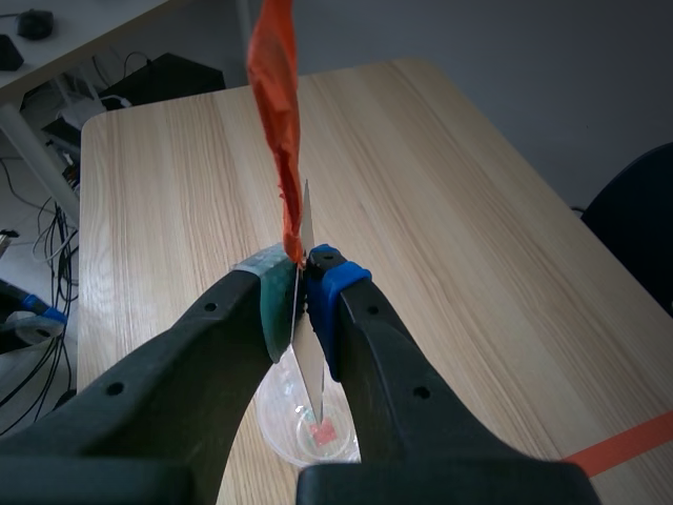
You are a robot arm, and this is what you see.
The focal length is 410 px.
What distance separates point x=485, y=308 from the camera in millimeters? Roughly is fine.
451 millimeters

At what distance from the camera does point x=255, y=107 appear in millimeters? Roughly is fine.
665 millimeters

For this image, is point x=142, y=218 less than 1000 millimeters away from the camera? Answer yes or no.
Yes

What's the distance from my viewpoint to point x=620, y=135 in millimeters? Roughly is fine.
756 millimeters

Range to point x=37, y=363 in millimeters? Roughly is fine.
1079 millimeters

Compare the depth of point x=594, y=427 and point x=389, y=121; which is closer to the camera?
Point x=594, y=427

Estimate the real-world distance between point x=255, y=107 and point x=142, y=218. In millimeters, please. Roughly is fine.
262 millimeters

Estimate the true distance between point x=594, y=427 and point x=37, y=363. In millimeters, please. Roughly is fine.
1268 millimeters

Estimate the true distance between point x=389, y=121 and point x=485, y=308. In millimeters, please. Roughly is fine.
340 millimeters

